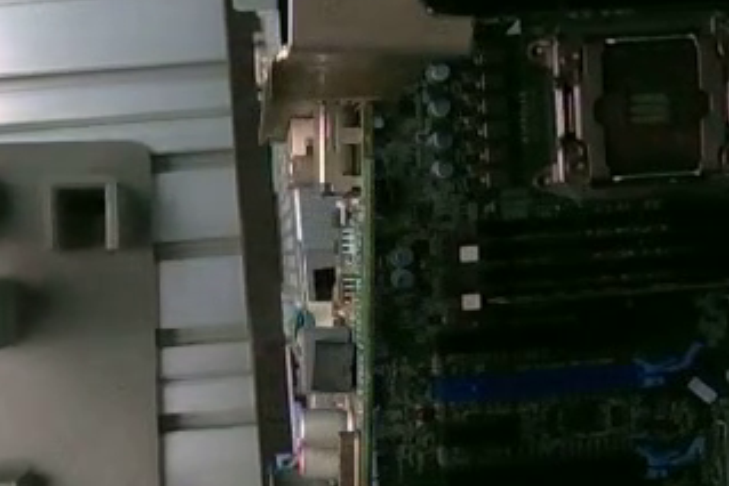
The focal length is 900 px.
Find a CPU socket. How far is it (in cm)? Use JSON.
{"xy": [647, 90], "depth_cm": 38.7}
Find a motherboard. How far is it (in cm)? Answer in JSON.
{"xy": [659, 327], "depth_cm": 39.8}
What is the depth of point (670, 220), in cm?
39.3
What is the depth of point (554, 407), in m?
0.402
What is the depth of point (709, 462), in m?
0.404
